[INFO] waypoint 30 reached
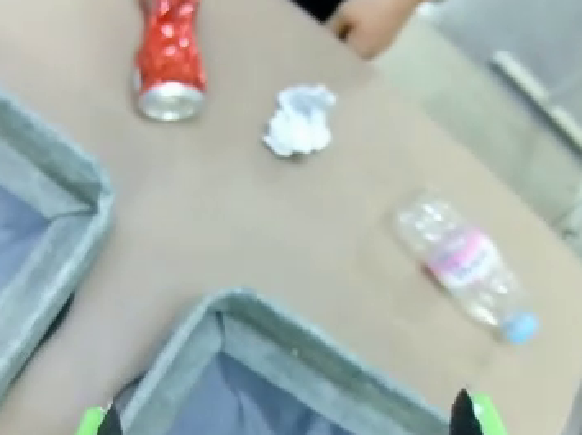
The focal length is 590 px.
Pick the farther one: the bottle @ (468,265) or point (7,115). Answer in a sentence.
The bottle @ (468,265) is further away.
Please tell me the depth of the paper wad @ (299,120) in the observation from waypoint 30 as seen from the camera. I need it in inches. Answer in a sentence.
The depth is 19.8 in.
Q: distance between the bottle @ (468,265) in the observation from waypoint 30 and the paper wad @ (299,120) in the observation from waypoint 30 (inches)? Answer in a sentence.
It comes to 7.5 in.
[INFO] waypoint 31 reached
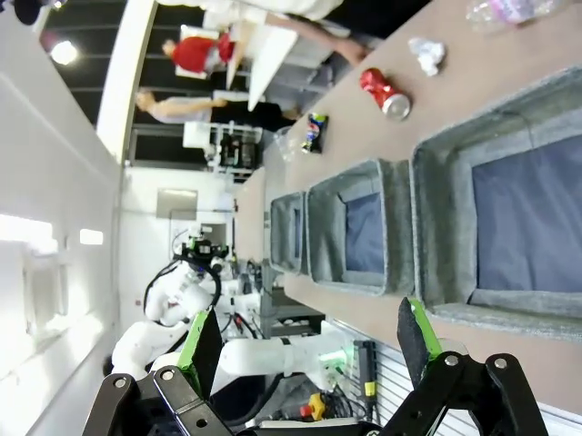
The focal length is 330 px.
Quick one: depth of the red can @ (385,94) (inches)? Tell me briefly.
21.1 in from the camera.
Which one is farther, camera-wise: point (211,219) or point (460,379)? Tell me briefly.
Point (211,219), I'd say.
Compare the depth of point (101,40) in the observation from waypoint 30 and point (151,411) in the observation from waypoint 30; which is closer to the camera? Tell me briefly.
point (151,411) in the observation from waypoint 30
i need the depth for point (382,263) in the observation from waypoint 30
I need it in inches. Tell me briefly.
About 20.6 in from the camera.
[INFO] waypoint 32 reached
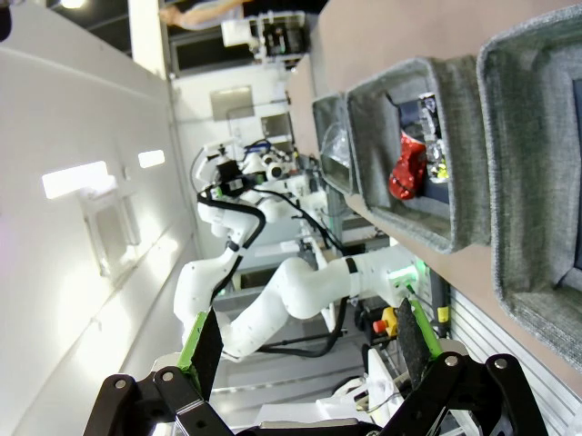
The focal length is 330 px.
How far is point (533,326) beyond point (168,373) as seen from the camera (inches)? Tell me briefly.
Approximately 4.1 in.
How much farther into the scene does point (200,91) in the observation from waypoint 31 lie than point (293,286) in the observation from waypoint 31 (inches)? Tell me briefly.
140.8 in, approximately.
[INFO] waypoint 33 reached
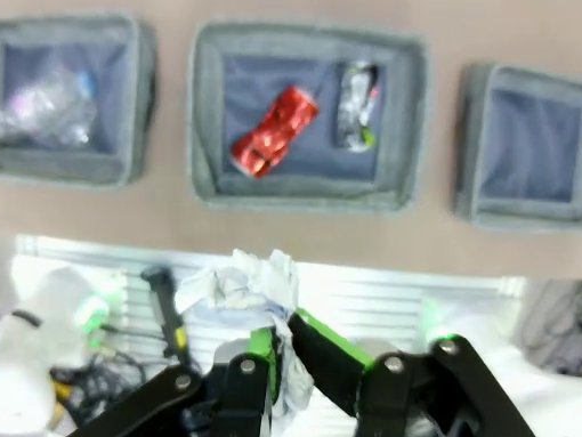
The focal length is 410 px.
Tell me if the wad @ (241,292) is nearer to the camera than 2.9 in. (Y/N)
N
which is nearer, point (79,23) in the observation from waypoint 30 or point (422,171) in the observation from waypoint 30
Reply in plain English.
Point (79,23) in the observation from waypoint 30, by the look of it.
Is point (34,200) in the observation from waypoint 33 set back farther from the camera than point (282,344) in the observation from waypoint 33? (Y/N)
Y
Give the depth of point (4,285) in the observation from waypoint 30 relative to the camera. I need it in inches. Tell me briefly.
Maybe 15.4 in.
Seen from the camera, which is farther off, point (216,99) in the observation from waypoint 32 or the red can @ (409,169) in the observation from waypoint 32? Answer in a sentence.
That's point (216,99) in the observation from waypoint 32.
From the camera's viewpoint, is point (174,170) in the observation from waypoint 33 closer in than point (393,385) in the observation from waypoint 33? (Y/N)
N
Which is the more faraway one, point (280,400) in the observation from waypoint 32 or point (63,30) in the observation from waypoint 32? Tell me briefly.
Farther: point (280,400) in the observation from waypoint 32
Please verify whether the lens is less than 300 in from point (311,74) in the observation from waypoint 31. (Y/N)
Y
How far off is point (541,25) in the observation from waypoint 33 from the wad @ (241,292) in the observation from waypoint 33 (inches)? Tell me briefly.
Roughly 25.7 in.
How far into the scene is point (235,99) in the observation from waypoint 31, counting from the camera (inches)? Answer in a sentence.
It's about 126.5 in away.
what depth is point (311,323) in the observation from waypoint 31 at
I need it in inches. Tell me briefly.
Looks like 91.6 in.
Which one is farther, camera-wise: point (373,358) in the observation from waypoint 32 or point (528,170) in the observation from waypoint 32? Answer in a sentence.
Point (373,358) in the observation from waypoint 32 is the farther one.
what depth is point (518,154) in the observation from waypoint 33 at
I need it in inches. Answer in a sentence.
It's roughly 22.6 in from the lens.
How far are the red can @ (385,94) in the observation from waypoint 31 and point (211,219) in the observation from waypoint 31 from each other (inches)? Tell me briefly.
Around 204.1 in, point to point.
